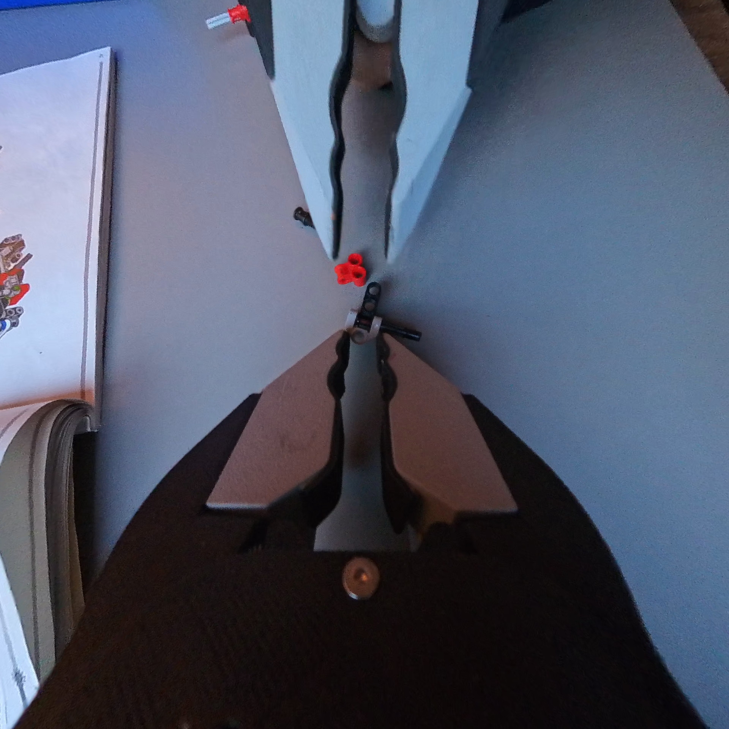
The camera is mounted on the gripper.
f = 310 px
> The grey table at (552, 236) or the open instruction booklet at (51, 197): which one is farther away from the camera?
Looks like the open instruction booklet.
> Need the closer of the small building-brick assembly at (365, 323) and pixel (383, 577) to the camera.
Pixel (383, 577).
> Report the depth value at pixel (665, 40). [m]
Somewhere near 0.183 meters.
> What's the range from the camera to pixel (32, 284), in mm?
It's roughly 175 millimeters from the lens.
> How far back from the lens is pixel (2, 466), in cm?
Pixel (2, 466) sits about 11.5 centimeters away.
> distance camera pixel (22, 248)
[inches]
It's 7.2 inches away.
